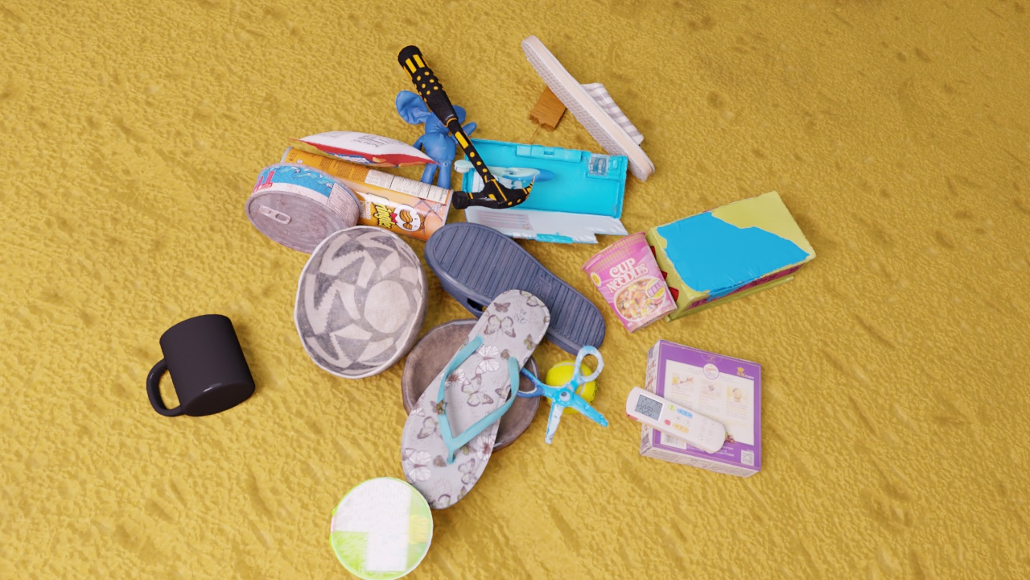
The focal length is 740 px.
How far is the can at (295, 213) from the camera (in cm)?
89.9
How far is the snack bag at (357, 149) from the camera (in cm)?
94.3
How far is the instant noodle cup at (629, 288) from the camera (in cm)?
97.3
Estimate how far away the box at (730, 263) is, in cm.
103.1
